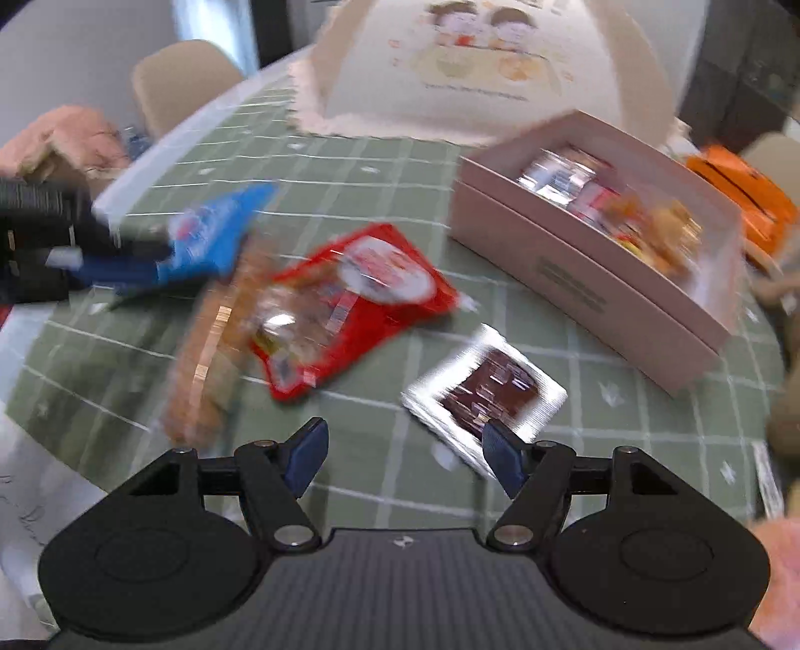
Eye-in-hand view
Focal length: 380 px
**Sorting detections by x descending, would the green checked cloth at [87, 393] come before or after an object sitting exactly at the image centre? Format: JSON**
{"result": "after"}

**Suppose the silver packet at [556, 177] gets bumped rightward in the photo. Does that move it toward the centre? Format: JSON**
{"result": "no"}

